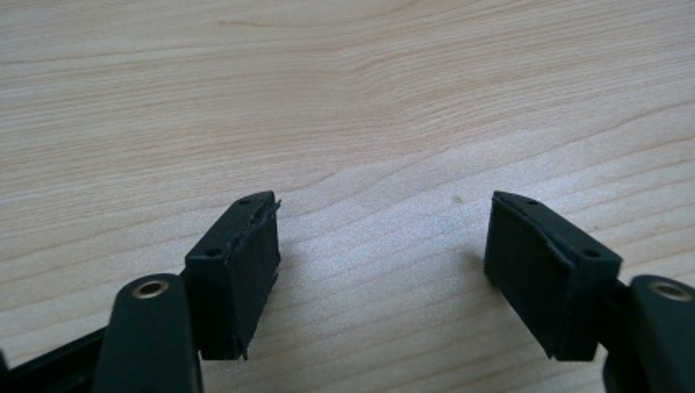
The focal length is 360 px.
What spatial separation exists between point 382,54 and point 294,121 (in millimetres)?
52

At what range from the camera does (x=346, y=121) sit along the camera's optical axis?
13.7 cm

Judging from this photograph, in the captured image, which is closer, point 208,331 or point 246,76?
point 208,331

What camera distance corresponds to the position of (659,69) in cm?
15.0

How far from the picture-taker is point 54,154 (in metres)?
0.13

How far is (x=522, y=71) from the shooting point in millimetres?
150

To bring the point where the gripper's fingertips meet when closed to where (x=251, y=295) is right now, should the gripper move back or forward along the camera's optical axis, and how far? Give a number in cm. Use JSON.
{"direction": "back", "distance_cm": 3.9}

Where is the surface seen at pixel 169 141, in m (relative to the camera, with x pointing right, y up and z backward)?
(-0.066, 0.021, -0.132)

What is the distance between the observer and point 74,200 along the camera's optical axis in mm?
120

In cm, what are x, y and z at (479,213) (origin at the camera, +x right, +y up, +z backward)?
(4.3, -0.6, -11.7)

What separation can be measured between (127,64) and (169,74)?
0.070ft

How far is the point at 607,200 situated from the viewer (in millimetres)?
120

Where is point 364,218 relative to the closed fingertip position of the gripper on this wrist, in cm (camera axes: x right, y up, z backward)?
(-0.4, 0.0, -0.3)

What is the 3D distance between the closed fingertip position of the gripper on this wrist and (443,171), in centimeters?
3.2

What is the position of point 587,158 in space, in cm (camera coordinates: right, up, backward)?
(8.7, 1.4, -12.8)

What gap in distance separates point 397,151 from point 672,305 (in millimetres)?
87

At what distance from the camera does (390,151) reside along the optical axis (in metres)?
0.13

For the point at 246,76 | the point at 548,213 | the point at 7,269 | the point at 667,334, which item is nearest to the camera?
the point at 667,334

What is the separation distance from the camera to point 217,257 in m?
0.07

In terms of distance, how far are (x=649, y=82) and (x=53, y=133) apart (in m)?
0.24

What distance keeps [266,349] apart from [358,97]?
0.319 feet

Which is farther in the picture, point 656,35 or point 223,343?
point 656,35

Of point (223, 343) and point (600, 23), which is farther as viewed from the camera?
point (600, 23)

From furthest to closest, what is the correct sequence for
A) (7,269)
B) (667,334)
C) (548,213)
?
(7,269)
(548,213)
(667,334)

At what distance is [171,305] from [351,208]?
0.07 meters

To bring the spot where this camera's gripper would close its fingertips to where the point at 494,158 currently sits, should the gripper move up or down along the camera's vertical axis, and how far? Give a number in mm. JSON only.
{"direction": "up", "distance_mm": 21}

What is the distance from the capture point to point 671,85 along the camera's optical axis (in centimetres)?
14.5
